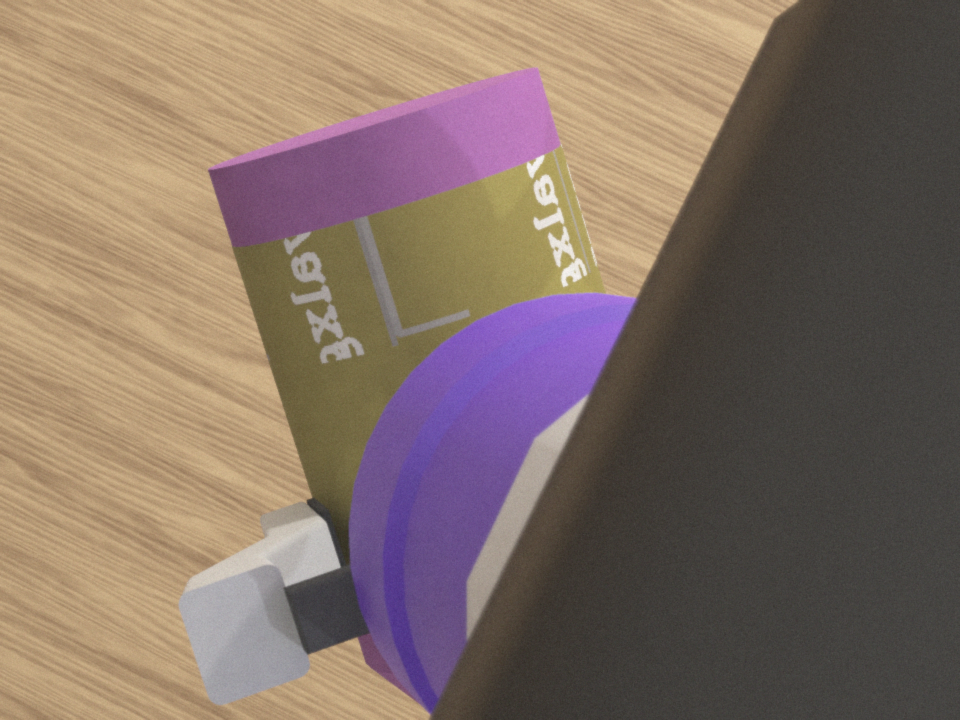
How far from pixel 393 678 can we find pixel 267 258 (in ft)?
0.272

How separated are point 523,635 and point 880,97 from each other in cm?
5.7

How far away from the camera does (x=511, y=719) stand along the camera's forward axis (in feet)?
0.739

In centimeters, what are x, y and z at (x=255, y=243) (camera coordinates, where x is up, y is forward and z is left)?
(2.1, 47.0, 4.1)

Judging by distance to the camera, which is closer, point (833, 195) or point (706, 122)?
point (833, 195)

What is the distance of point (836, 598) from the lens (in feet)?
0.682

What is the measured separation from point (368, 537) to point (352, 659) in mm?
915

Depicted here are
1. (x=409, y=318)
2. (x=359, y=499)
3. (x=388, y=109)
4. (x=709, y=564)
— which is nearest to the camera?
(x=709, y=564)

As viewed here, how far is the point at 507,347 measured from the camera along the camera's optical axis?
38.3cm

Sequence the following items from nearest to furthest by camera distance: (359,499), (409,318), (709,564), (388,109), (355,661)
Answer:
(709,564), (359,499), (409,318), (388,109), (355,661)

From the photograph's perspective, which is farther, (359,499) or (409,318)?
(409,318)

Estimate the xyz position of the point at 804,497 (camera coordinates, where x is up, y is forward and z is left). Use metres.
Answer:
(-0.011, 0.212, -0.027)

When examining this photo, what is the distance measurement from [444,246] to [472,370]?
7.8 cm

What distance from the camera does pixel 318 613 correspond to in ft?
1.366

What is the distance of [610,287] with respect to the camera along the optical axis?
134.0 centimetres

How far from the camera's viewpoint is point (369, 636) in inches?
19.07

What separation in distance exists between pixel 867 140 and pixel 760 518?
0.122 ft

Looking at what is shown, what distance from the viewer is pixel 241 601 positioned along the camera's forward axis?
42.0 centimetres

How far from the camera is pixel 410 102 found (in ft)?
1.662

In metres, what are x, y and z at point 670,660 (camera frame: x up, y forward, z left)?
(-0.025, 0.214, -0.016)

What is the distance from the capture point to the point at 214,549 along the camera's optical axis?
1312mm

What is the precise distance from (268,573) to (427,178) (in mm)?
80

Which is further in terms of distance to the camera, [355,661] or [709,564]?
[355,661]
